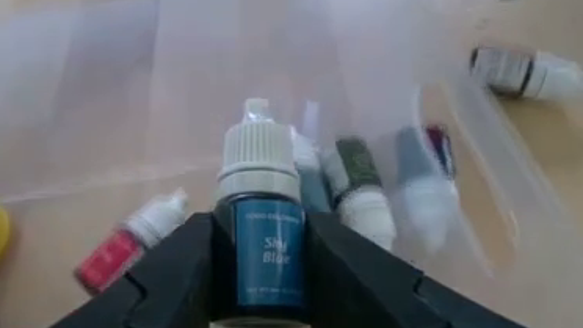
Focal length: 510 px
Is the gap between the camera and point x=577, y=181 smaller than 300 mm? (yes/no)
yes
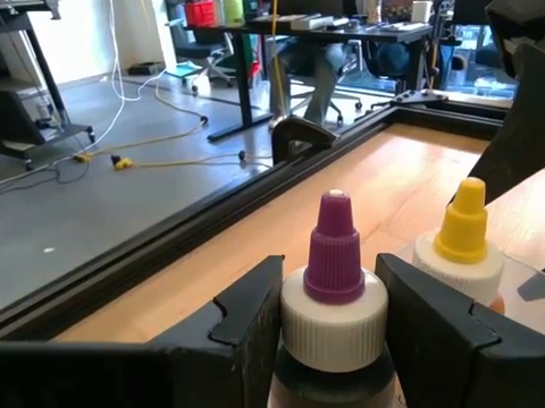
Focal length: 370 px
Is the gap between the camera and point x=107, y=241 smaller than 3000 mm? (yes/no)
yes
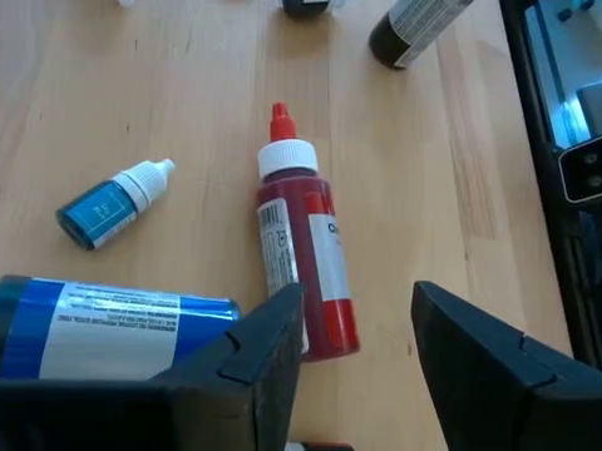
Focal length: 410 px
Is the gap between the camera and point x=83, y=287 smaller than 280 mm? (yes/no)
yes
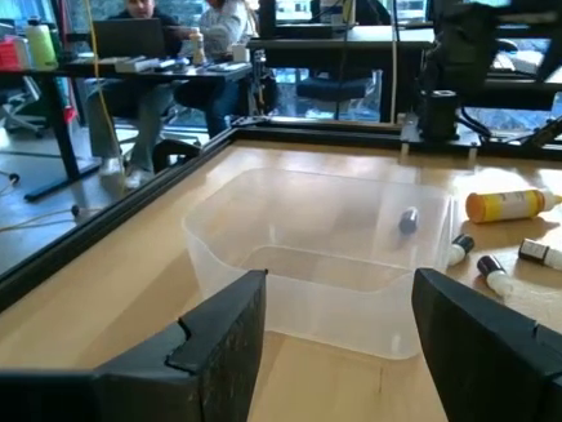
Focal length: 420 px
Is the gap between the camera and point x=473, y=12 smaller than 900 mm? (yes/no)
yes
